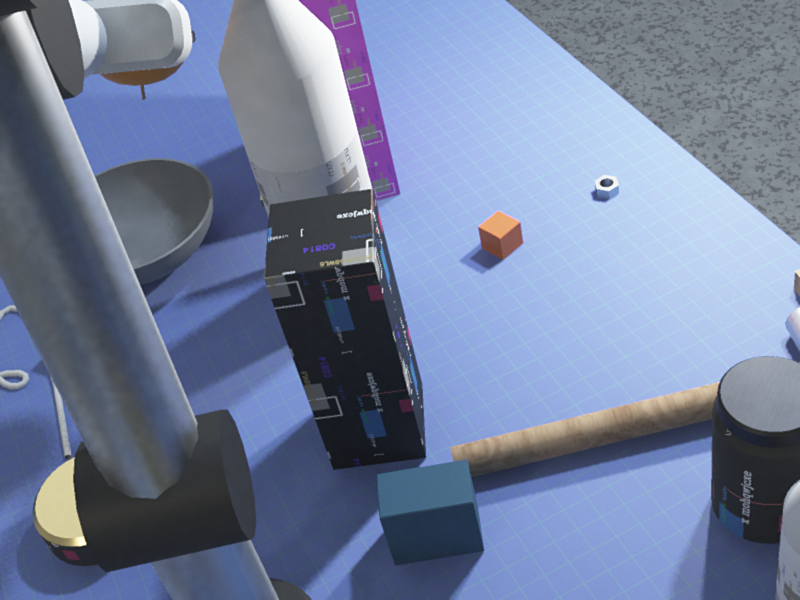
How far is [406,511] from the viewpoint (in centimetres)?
77.3

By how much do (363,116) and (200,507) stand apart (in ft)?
1.658

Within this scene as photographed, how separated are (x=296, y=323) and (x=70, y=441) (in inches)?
11.25

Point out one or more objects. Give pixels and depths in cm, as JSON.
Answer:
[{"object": "box", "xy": [346, 327], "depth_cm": 77.3}, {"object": "nut", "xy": [610, 186], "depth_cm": 104.8}]

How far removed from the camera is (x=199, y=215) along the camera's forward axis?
109.6cm

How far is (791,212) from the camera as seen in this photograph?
82.77 inches

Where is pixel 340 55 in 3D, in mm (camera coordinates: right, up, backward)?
(-50, 204, -982)

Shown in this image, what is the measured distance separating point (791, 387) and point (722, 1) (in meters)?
2.071

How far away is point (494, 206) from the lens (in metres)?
1.059

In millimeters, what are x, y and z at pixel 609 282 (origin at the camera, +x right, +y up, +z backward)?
(172, 14, -967)

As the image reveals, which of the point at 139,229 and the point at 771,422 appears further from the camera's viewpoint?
the point at 139,229

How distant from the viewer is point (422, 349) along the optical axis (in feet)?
3.123

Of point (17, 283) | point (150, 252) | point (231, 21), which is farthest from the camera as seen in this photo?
point (150, 252)

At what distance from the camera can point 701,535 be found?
2.587ft

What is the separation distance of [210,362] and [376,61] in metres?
0.431

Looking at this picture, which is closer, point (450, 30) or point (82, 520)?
point (82, 520)

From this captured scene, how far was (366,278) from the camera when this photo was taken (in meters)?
0.742

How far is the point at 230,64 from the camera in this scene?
33.28 inches
